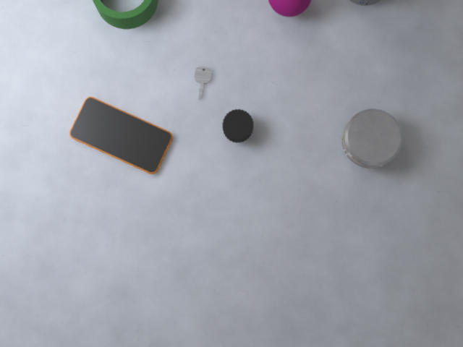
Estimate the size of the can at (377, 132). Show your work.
Physical size: about 8.8 cm
Endpoints: (350, 160), (393, 117)
Size in the image = sqrt((393 - 350)^2 + (160 - 117)^2) = 61 px
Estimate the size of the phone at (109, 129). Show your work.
Physical size: about 14.4 cm
Endpoints: (77, 115), (165, 155)
Size in the image = sqrt((165 - 77)^2 + (155 - 115)^2) = 97 px
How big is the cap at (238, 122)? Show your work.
Physical size: about 4.8 cm
Endpoints: (238, 109), (238, 142)
Size in the image = 142 - 109 = 33 px
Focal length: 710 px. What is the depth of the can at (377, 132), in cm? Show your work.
Depth = focal length * physical size / size in the image = 710 * 8.8 / 61 = 102.4 cm
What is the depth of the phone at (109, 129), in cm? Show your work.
Depth = focal length * physical size / size in the image = 710 * 14.4 / 97 = 105.4 cm
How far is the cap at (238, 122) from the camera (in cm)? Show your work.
Depth = focal length * physical size / size in the image = 710 * 4.8 / 33 = 103.3 cm
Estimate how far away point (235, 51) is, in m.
1.085
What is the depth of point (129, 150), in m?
1.057
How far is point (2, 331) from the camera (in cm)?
103.1
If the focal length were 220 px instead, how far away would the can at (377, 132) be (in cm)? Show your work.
Depth = focal length * physical size / size in the image = 220 * 8.8 / 61 = 31.7 cm
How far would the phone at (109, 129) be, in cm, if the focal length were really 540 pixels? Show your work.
Depth = focal length * physical size / size in the image = 540 * 14.4 / 97 = 80.2 cm
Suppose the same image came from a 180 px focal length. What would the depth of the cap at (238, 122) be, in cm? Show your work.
Depth = focal length * physical size / size in the image = 180 * 4.8 / 33 = 26.2 cm
